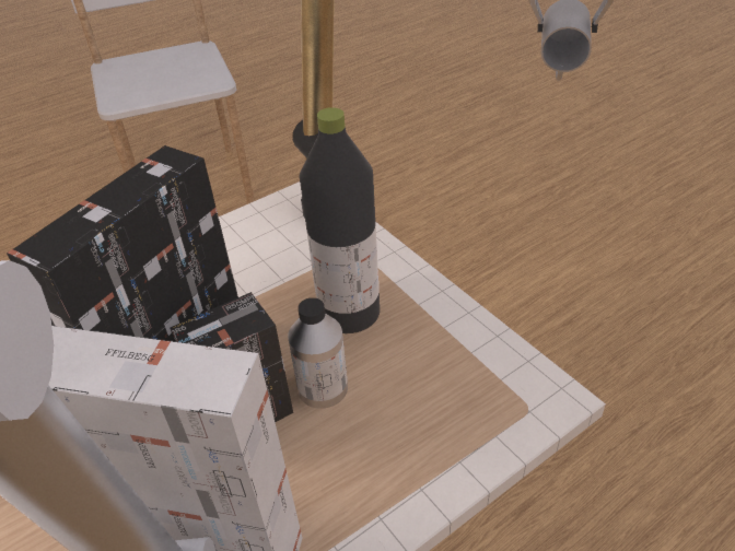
foreground pick, the mug located at (566, 42) vs the spot at (338, 373) = spot at (338, 373)
greater camera distance (the bottle located at (341, 225), the box located at (184, 434)) = bottle
depth at the spot at (74, 192) (centimeters) = 260.2
distance between the box located at (184, 434) and the spot at (266, 154) (centimeters) = 233.6
the bottle located at (341, 225)–the spot at (77, 242) distance (centimeters) = 30.0
estimated depth of the spot at (266, 154) (centimeters) = 273.9
extra depth of the spot at (77, 242) over the spot at (81, 528) (centimeters) = 21.6
Euclidean the spot at (504, 518)–the mug located at (566, 42) (centimeters) = 103.3
